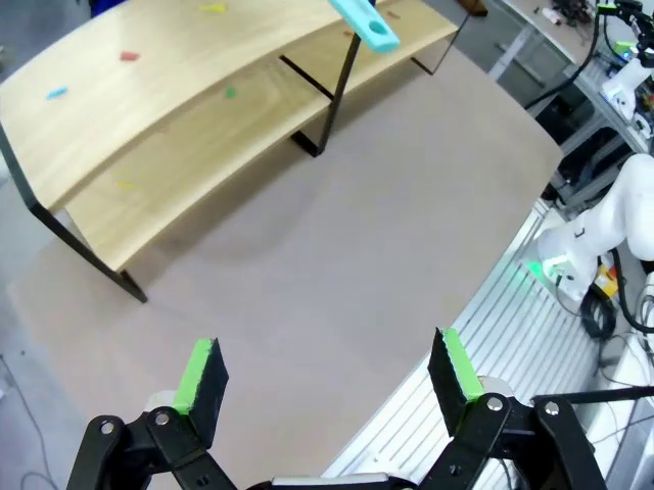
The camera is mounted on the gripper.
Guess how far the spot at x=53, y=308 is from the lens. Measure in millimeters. 502
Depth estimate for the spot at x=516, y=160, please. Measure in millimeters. 800
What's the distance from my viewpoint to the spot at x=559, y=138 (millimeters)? 1839
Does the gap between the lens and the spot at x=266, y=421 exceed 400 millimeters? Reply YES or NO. YES.
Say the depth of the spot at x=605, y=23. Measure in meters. 1.505
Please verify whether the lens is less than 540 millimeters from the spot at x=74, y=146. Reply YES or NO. YES.
